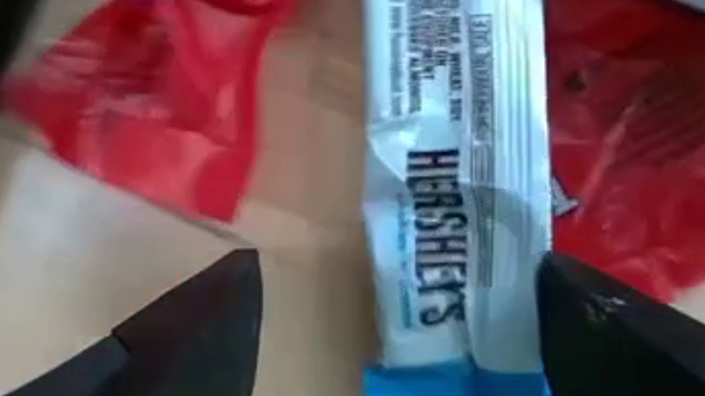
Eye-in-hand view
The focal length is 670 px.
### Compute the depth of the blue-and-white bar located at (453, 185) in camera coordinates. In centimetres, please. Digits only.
10.4

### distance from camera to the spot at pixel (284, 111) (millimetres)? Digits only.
120

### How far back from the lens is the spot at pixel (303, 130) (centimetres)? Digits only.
12.1

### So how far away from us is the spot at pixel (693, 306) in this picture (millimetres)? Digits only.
123

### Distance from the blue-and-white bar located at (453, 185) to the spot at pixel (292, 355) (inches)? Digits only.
1.7

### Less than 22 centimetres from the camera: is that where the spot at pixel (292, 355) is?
Yep.

